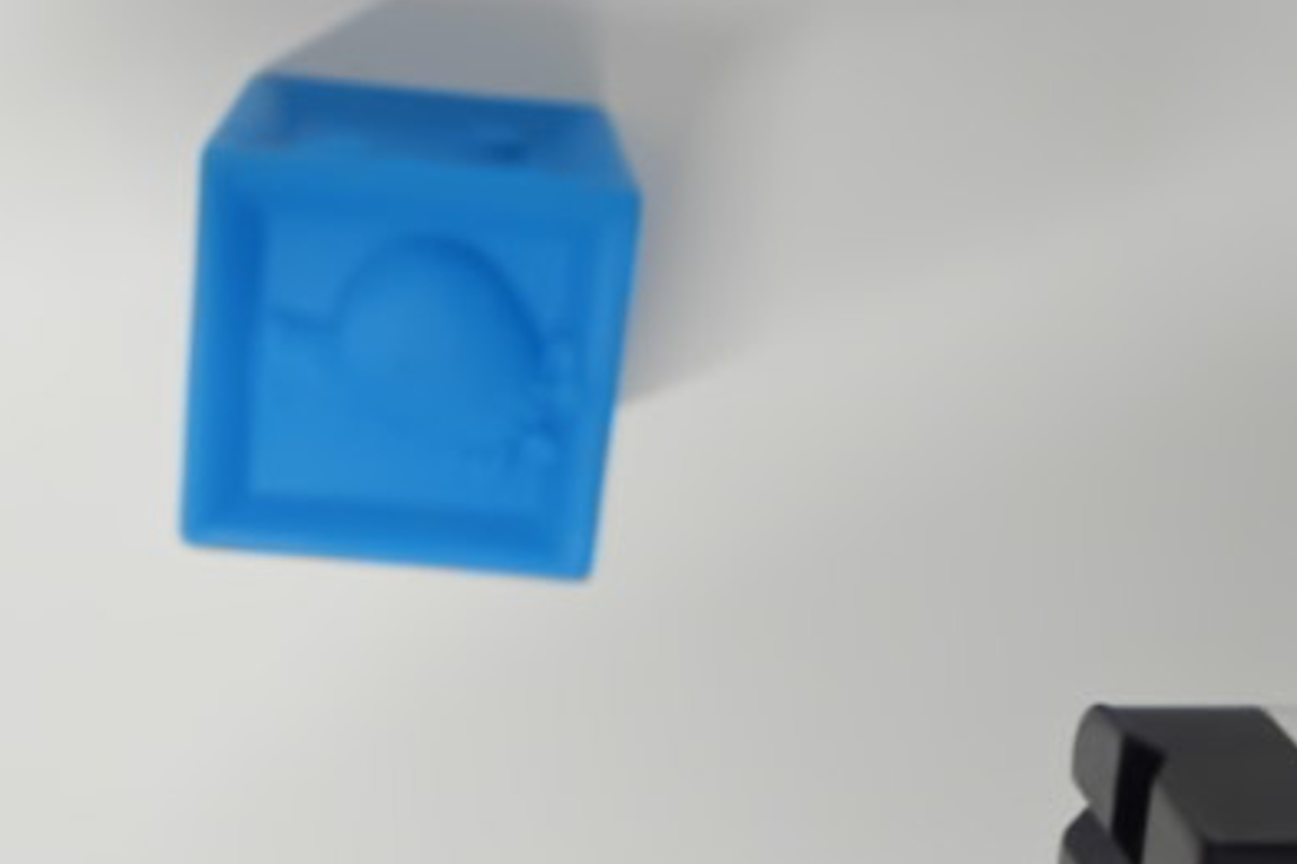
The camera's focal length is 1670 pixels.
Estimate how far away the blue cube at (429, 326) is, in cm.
20.4
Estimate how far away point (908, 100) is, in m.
0.25
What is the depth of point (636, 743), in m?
0.28
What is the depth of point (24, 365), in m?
0.26
